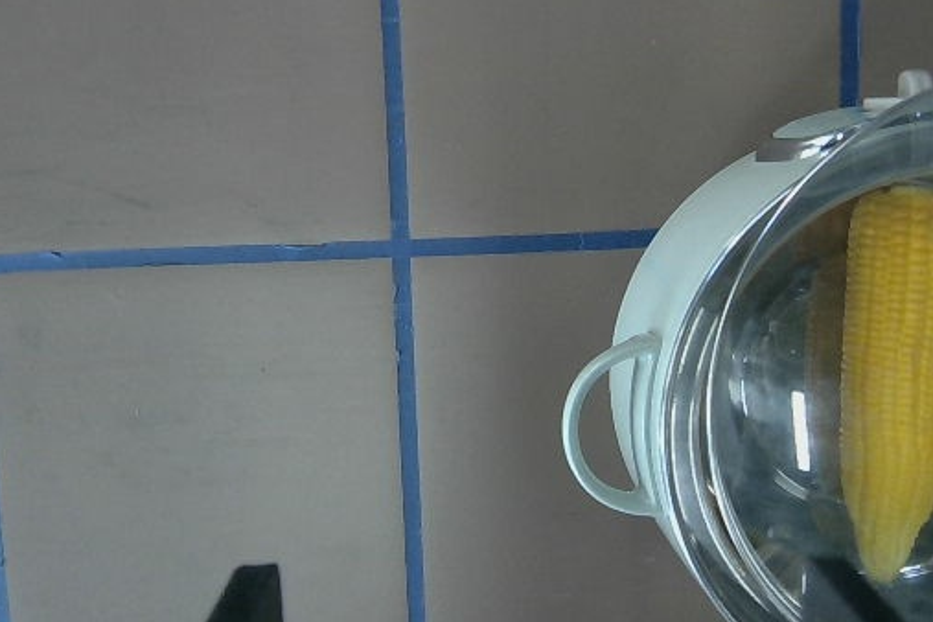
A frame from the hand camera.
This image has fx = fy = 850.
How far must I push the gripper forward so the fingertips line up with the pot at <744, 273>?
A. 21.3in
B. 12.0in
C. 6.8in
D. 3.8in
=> C
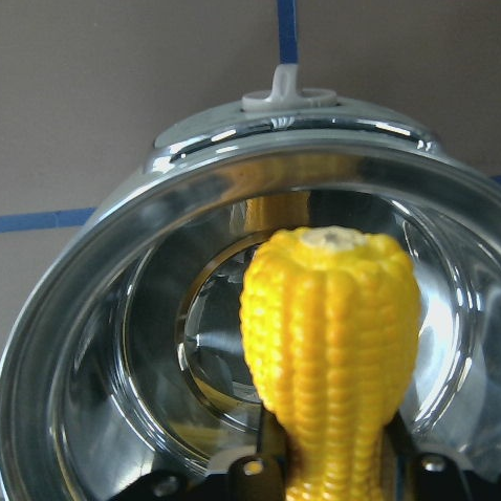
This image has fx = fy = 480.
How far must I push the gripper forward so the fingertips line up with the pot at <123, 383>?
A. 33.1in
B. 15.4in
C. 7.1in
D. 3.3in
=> D
